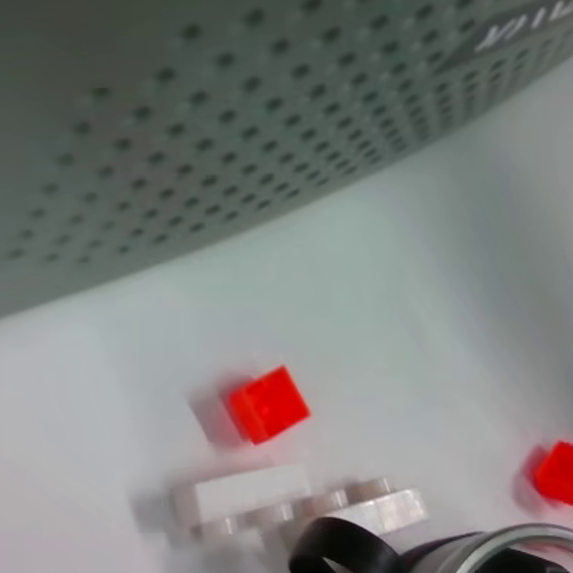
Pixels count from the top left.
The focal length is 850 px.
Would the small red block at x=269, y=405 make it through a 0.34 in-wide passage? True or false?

false

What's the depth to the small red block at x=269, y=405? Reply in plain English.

The small red block at x=269, y=405 sits about 9.0 in away.

